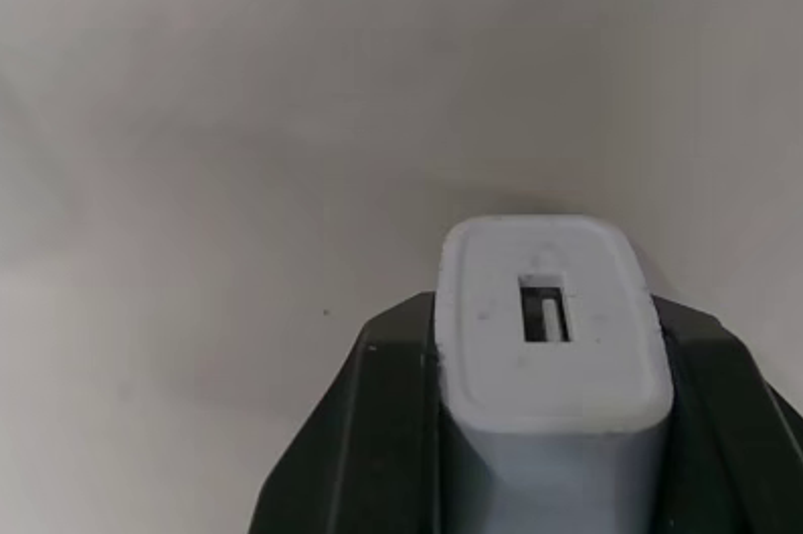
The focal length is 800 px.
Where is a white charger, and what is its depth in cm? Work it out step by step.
Position in the image: (549, 435)
Edges: (463, 464), (661, 456)
Apparent size = sqrt((661 - 463)^2 + (464 - 456)^2) = 198 px
True size ≈ 1.8 cm
Depth = focal length * true size / apparent size = 800 * 1.8 / 198 = 7.3 cm
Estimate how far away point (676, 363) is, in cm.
7.7
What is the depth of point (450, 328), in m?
0.078
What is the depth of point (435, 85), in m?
0.096
